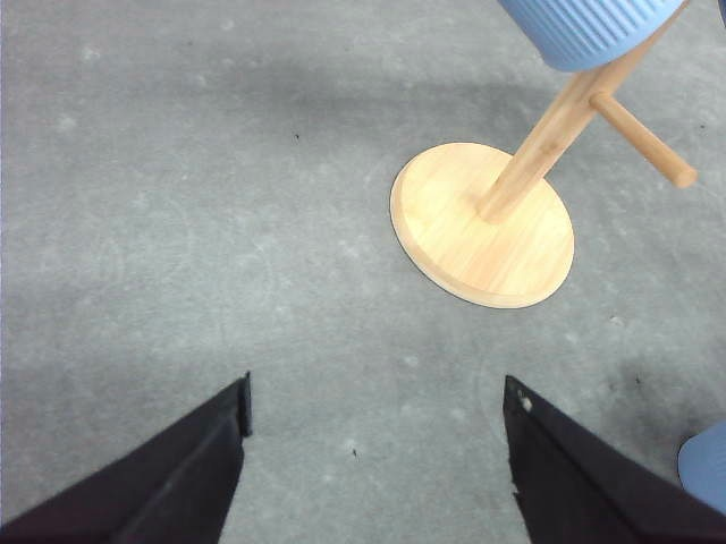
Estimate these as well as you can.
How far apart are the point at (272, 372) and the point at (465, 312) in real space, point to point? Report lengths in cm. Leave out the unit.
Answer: 14.3
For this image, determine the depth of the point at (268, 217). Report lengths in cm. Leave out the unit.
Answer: 36.8
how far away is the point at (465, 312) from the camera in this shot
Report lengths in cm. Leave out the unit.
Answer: 37.1
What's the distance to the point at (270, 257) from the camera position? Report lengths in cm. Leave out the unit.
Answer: 35.3
